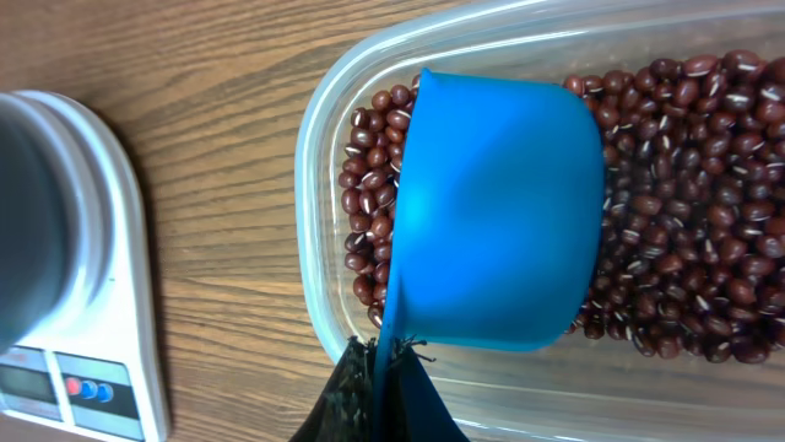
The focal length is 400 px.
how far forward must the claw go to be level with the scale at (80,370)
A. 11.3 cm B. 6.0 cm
A. 11.3 cm
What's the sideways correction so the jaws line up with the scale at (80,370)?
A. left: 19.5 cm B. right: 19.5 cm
A. left: 19.5 cm
